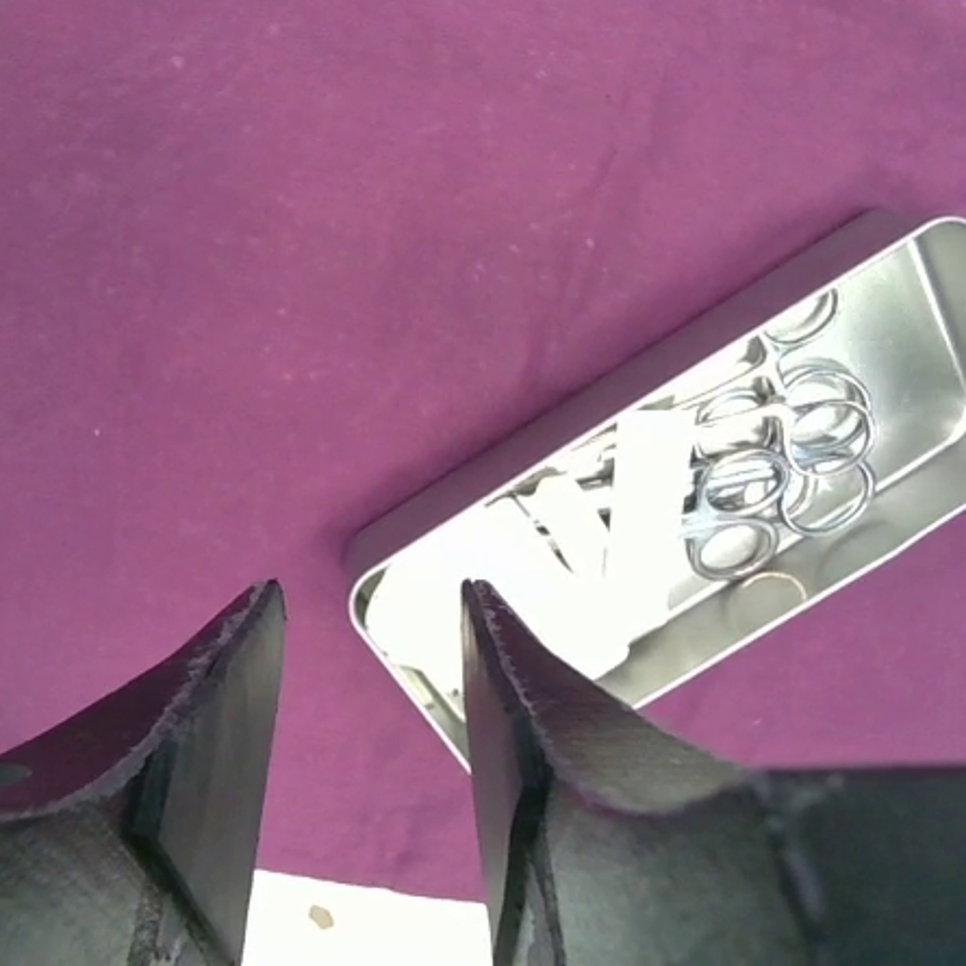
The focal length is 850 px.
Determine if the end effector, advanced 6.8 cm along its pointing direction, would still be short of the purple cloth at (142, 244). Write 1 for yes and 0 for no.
1
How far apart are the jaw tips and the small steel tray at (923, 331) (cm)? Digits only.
20.7
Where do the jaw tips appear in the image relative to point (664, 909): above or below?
above
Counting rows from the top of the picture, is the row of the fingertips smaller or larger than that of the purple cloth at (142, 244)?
larger
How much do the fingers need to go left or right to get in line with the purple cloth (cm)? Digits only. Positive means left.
+6.5
